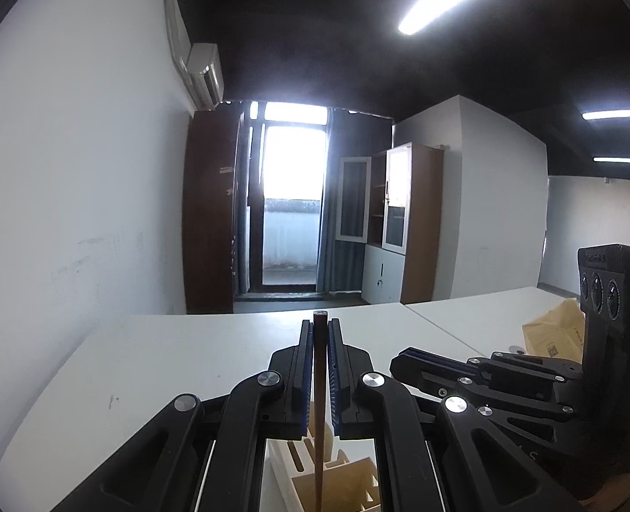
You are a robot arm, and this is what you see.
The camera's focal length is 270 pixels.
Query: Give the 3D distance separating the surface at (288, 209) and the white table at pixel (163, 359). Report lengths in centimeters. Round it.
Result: approx 280 centimeters
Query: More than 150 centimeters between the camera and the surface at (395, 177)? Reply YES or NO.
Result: YES
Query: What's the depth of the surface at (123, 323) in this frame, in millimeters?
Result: 693 millimeters from the camera.
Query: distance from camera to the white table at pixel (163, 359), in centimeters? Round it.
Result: Roughly 56 centimeters from the viewpoint.
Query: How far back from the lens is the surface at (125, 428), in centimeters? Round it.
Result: It's 31 centimeters away.
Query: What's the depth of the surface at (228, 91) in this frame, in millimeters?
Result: About 2485 millimeters from the camera.
